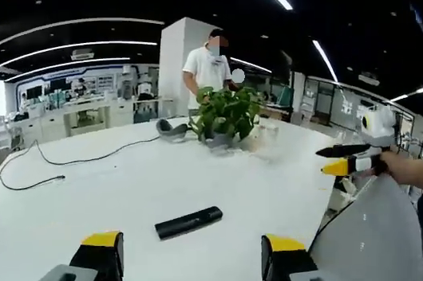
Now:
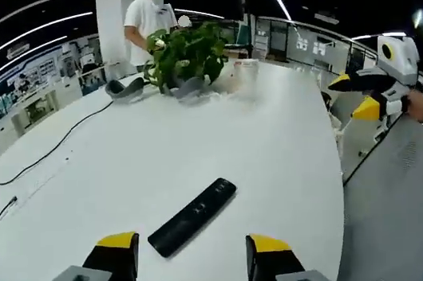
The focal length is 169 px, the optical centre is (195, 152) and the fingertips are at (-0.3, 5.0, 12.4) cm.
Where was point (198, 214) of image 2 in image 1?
[192, 222]
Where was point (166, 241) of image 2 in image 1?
[166, 230]
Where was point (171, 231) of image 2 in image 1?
[171, 225]
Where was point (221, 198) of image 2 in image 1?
[210, 218]
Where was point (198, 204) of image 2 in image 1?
[193, 217]
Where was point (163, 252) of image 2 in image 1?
[161, 235]
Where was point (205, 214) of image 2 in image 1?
[195, 223]
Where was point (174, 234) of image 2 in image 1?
[172, 227]
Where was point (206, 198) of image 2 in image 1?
[199, 215]
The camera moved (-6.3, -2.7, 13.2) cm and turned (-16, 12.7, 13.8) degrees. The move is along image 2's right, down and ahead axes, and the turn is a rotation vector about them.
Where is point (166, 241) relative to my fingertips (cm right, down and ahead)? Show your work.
Match in image 1: (166, 230)
Lens distortion: large, but it mostly cancels out here
Corrected for the turn = (166, 230) rotated by (16, -12.7, -13.8) degrees = (144, 189)
Disparity in y = 189 − 241 = -52 px
Pixels from centre = 189 − 152 = 37 px
Depth = (focal length × move down − pixels from centre × move ahead) ÷ disparity = (169 × (-2.7) − 37 × 13.2) ÷ (-52) = (-456.3 − 488.4) ÷ (-52) = -944.7 ÷ (-52) = 18.2 cm
Right of the camera ≈ -3.5 cm
Down from the camera ≈ 10.8 cm
From the fingertips = (right, down, depth) − fingertips = (-3.5, 10.8, 18.2) − (-0.3, 5.0, 12.4) = (-3.2, 5.8, 5.8) cm
Between the fingers? no
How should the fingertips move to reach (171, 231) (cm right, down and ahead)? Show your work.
Match in image 1: (171, 225)
Lens distortion: small
Corrected for the turn = (171, 225) rotated by (16, -12.7, -13.8) degrees = (147, 184)
Disparity in y = 184 − 231 = -47 px
Pixels from centre = 184 − 152 = 32 px
Depth = (focal length × move down − pixels from centre × move ahead) ÷ disparity = (169 × (-2.7) − 32 × 13.2) ÷ (-47) = (-456.3 − 422.4) ÷ (-47) = -878.7 ÷ (-47) = 18.7 cm
Right of the camera ≈ -2.9 cm
Down from the camera ≈ 9.6 cm
From the fingertips = (right, down, depth) − fingertips = (-2.9, 9.6, 18.7) − (-0.3, 5.0, 12.4) = (-2.6, 4.6, 6.3) cm
Between the fingers? no
